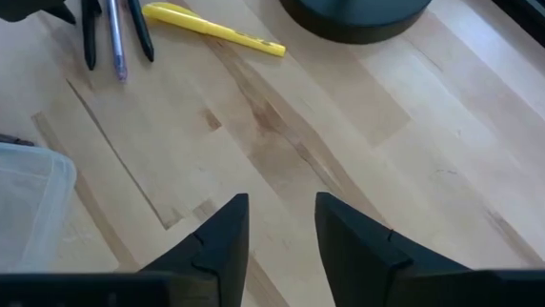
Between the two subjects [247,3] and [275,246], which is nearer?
[275,246]

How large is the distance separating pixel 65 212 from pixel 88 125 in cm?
7.6

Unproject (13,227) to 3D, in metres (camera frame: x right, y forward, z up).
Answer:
(-0.213, 0.242, -0.061)

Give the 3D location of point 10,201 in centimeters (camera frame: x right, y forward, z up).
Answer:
(-22.0, 24.7, -4.0)

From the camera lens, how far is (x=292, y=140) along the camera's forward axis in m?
0.27

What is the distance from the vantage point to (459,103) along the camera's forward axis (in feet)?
0.91

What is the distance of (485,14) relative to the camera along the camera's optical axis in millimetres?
300

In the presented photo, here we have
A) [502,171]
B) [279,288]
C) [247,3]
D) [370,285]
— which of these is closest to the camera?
[370,285]

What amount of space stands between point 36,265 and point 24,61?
7.30 inches

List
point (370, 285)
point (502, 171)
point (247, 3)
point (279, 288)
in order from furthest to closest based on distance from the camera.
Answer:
point (247, 3)
point (502, 171)
point (279, 288)
point (370, 285)

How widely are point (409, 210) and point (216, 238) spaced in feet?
0.73

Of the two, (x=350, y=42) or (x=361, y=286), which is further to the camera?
(x=350, y=42)

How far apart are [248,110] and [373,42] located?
131mm

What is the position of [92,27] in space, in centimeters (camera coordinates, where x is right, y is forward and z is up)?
(-16.9, 28.4, 11.9)

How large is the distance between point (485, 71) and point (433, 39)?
53 mm

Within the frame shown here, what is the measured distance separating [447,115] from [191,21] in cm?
24.3

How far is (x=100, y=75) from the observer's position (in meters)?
0.28

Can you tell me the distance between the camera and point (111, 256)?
0.24 meters

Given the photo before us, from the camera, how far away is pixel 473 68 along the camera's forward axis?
0.29 meters

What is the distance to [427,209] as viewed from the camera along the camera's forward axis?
254 mm

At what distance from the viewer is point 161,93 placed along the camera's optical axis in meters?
0.27

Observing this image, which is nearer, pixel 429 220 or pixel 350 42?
pixel 429 220

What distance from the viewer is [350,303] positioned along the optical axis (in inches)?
3.16
